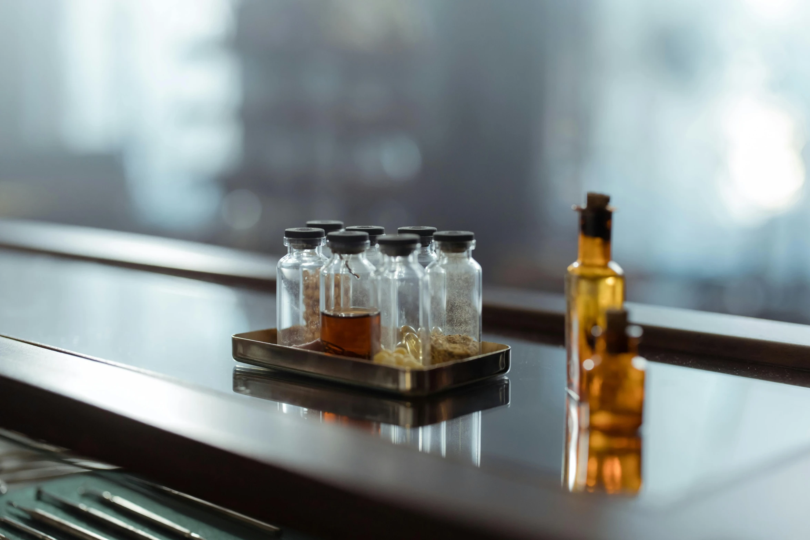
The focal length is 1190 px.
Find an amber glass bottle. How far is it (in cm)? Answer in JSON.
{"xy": [589, 288], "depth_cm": 50.6}
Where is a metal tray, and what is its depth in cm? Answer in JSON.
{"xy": [368, 369], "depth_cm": 52.8}
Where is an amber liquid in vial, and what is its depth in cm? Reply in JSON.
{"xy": [351, 332], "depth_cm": 54.0}
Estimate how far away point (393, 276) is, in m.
0.541
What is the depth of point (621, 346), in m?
0.461
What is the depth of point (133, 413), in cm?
49.5
